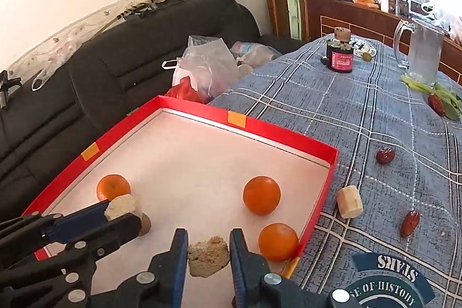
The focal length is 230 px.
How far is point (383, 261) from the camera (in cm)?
14.6
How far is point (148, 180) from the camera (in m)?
0.247
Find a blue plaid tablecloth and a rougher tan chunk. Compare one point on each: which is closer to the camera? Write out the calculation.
Blue plaid tablecloth: pixel (374, 113), depth ≈ 26.2 cm
Rougher tan chunk: pixel (208, 256), depth ≈ 11.3 cm
Compare the depths: 11.3 < 26.2
Answer: rougher tan chunk
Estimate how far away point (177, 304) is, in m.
0.072
